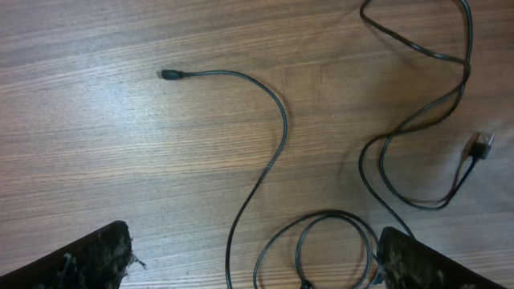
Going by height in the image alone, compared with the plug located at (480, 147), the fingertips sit lower.
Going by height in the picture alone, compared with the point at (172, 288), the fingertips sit higher.
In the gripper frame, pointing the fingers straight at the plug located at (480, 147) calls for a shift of 243 millimetres to the right and 53 millimetres down.
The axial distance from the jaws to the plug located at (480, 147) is 181 millimetres.
